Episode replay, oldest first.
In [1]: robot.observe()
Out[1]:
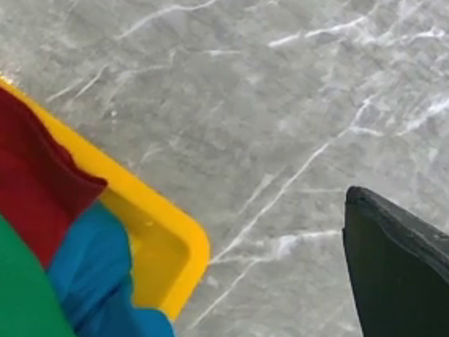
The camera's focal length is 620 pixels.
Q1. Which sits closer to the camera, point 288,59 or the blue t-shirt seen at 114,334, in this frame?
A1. The blue t-shirt seen at 114,334

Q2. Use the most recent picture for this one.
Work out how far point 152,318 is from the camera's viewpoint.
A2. 0.291 meters

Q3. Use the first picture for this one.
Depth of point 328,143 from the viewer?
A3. 0.426 meters

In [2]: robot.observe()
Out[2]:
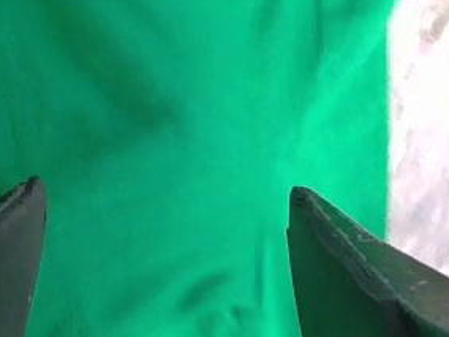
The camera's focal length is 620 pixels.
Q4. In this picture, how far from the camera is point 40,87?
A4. 0.148 meters

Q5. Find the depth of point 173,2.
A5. 0.169 meters

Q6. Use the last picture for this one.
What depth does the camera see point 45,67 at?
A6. 0.147 meters

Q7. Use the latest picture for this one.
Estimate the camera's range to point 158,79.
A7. 0.173 meters

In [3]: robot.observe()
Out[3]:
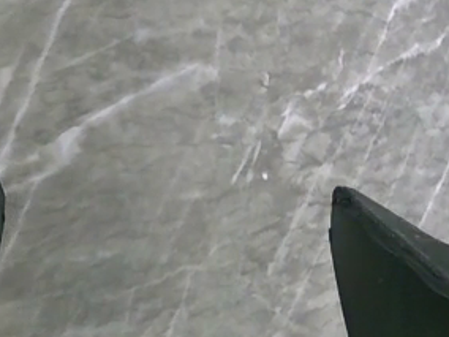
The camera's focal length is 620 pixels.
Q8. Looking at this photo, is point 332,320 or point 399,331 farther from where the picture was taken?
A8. Point 332,320

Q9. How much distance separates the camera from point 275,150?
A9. 0.368 meters

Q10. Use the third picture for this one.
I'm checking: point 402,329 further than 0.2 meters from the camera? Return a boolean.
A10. False

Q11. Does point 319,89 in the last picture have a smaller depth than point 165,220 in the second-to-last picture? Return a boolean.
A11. False

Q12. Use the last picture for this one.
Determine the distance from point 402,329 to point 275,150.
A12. 0.267 meters

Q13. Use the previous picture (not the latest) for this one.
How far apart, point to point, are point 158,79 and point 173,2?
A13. 0.022 meters

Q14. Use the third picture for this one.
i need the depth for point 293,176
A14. 0.378 meters

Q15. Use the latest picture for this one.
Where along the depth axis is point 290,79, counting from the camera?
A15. 0.366 meters

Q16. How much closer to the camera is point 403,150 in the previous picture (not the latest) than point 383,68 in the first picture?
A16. 0.097 meters

